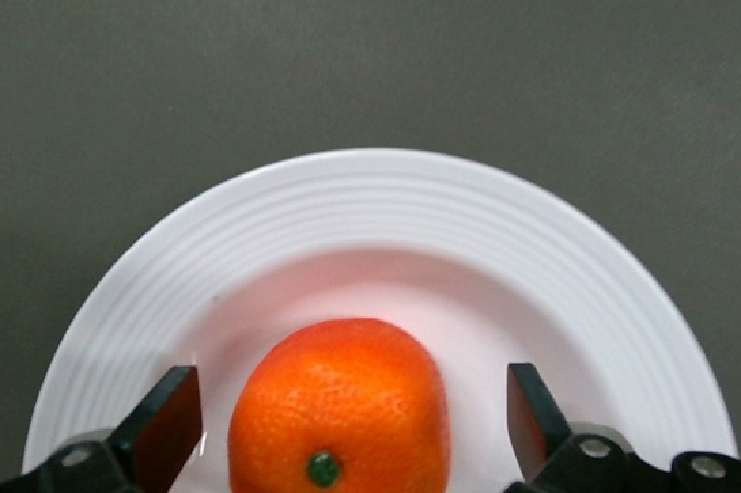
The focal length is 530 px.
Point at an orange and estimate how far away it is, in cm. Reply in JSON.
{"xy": [340, 435], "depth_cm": 13.4}
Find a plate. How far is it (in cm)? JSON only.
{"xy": [446, 247], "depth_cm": 16.8}
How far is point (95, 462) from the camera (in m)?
0.103
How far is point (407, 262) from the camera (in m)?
0.173
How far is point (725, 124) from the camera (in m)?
0.195
